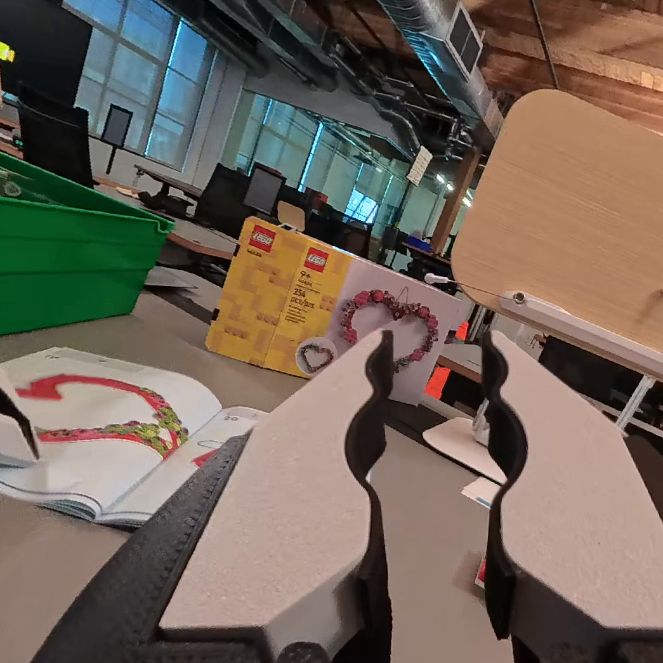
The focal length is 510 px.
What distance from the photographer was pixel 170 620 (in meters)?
0.07

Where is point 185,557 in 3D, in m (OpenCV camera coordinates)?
(-0.019, 0.033, 0.076)

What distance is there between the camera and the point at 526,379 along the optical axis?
10.4 centimetres

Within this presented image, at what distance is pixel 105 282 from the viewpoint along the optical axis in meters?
0.52

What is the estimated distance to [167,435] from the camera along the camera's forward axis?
33.3cm

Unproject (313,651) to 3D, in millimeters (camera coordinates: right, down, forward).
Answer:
(-2, 38, 59)

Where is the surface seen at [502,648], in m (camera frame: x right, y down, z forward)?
(0.089, 0.165, 0.235)

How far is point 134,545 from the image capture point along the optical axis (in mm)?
80

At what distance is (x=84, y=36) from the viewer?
5.92 metres

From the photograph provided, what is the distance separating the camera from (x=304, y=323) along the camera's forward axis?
0.55 metres

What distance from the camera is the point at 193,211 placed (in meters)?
4.96

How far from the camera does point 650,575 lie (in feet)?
0.19
